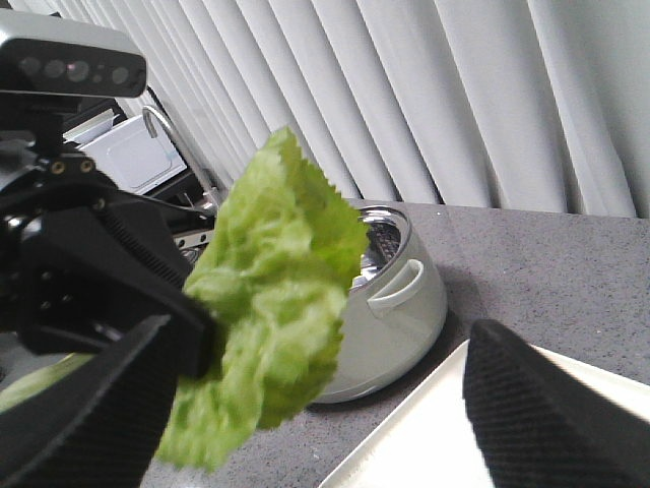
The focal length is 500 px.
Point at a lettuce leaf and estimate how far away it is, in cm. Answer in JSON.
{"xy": [276, 269], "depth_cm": 14.9}
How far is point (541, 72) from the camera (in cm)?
63.7
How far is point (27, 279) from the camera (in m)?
0.179
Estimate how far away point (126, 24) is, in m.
1.343
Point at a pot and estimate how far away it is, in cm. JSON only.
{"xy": [396, 312], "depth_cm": 52.3}
